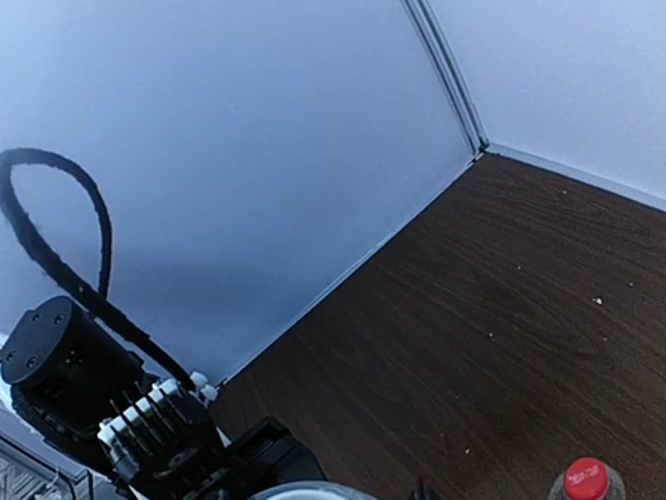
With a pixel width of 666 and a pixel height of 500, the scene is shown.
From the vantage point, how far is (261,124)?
0.673m

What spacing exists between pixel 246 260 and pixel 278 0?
402 mm

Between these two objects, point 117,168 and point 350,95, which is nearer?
point 117,168

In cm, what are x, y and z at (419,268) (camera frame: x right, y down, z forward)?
(13.0, 2.8, 70.1)

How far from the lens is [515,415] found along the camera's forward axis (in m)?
0.466

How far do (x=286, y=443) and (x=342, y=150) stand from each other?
607 millimetres

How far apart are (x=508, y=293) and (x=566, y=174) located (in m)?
0.246

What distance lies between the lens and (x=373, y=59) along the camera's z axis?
28.59 inches

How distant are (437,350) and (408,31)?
52.3 cm

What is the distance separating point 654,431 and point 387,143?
59.9cm

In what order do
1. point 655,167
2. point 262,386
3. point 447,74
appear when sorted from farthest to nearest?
point 447,74 → point 262,386 → point 655,167

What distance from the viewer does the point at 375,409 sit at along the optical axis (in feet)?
1.852

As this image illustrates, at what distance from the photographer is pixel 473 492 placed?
42.7 centimetres

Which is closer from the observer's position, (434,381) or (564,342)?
(564,342)

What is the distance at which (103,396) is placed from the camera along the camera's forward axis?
0.704 feet

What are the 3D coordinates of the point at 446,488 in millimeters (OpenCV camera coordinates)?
(122, 250, 445)

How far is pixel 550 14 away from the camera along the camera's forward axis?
0.522m

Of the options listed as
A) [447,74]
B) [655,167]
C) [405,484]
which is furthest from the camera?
[447,74]

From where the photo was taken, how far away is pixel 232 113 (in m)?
0.646

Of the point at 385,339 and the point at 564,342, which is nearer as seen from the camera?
the point at 564,342

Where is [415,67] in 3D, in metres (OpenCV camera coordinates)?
(0.145, -0.316, 0.769)

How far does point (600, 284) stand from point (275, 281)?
49.6 cm

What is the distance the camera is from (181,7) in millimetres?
557
